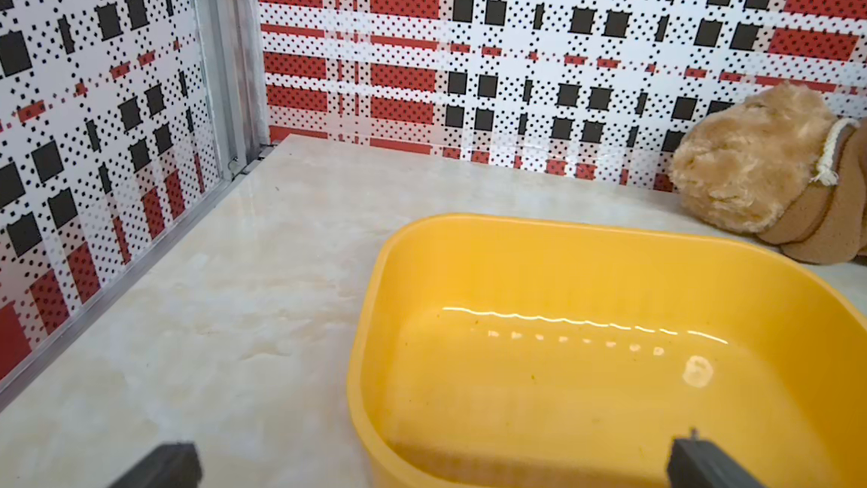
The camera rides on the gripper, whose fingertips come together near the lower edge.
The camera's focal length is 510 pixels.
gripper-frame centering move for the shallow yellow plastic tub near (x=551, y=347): Right: 3.0 inches and down: 5.4 inches.
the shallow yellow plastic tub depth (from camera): 12.3 inches.
